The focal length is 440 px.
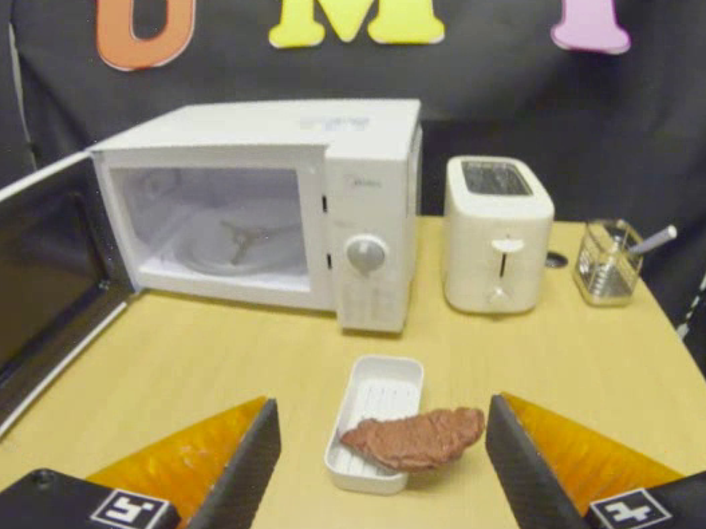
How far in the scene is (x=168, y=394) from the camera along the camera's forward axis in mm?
444

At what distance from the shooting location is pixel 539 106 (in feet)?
2.45

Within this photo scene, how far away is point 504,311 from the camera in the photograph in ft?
1.76

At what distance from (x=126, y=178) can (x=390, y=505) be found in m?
0.55

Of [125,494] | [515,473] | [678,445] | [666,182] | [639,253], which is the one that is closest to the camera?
[125,494]

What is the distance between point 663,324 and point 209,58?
1.02 metres

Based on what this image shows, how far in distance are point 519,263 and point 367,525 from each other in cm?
37.2

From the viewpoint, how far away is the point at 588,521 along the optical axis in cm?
6.8

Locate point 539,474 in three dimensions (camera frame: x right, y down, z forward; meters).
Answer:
(0.047, 0.064, 0.092)

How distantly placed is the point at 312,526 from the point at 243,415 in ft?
0.84

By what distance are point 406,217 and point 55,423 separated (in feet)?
1.62

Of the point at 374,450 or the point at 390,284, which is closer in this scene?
the point at 374,450

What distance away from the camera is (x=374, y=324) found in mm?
509

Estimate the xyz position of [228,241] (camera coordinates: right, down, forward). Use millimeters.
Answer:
(-195, -38, 649)

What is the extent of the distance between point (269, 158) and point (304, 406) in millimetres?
300

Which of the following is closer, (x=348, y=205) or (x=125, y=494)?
(x=125, y=494)

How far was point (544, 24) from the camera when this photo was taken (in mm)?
654

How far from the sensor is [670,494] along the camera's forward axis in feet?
0.20

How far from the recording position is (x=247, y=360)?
0.50 m

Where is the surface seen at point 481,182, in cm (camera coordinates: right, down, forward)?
(17.6, -12.6, 55.9)

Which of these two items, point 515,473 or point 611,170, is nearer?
point 515,473

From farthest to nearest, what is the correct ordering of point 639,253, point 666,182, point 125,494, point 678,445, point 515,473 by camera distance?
point 666,182 > point 639,253 > point 678,445 > point 515,473 > point 125,494

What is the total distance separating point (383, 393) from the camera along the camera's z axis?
1.400 ft
